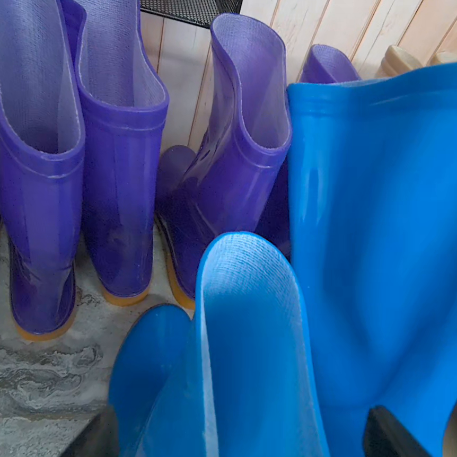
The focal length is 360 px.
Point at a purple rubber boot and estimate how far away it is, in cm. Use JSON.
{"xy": [213, 188], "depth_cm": 27.7}
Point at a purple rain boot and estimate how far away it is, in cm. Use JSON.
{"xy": [110, 179], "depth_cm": 23.4}
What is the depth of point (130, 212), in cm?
26.7
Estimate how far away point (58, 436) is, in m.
0.31
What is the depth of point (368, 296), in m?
0.23
